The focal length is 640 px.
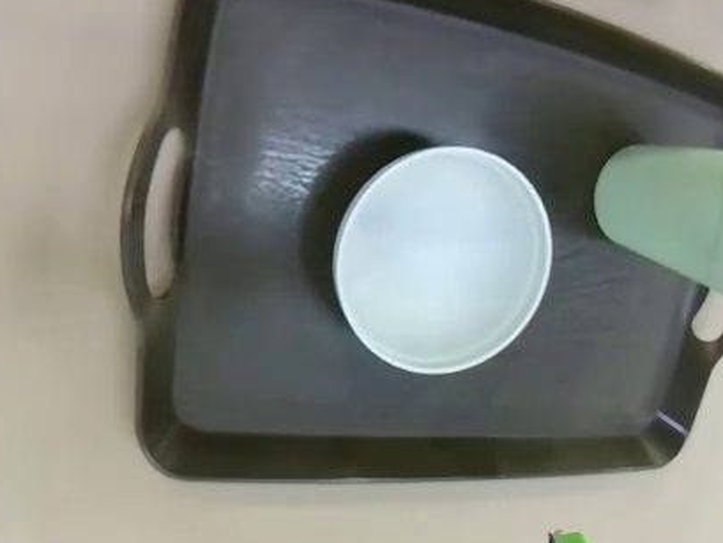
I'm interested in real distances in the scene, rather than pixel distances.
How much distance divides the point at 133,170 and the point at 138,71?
0.163 ft

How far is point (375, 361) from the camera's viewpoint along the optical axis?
0.390m

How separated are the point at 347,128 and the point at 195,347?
0.477 ft

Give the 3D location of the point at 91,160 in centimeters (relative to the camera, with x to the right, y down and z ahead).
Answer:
(-13.4, -5.7, 29.7)

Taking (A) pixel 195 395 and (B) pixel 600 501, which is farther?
(B) pixel 600 501

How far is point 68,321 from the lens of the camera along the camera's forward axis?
314 mm

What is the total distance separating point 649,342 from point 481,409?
161 millimetres

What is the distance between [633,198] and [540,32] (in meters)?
0.112

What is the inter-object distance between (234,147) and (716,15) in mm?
372

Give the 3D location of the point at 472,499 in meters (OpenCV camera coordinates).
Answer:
(0.086, 0.174, 0.465)

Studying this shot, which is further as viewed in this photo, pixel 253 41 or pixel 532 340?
pixel 532 340

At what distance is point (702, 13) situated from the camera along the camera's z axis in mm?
407

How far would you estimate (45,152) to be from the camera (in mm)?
287

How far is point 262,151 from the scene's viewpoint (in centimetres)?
32.9

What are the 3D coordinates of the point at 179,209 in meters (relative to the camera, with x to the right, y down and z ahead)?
(-0.094, -0.033, 0.322)

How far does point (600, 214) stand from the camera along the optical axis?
0.399 meters

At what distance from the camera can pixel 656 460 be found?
47.2 centimetres

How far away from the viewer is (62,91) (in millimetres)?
282

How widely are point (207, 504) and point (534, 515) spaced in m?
0.276

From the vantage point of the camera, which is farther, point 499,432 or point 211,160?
point 499,432

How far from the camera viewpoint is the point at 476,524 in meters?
0.476
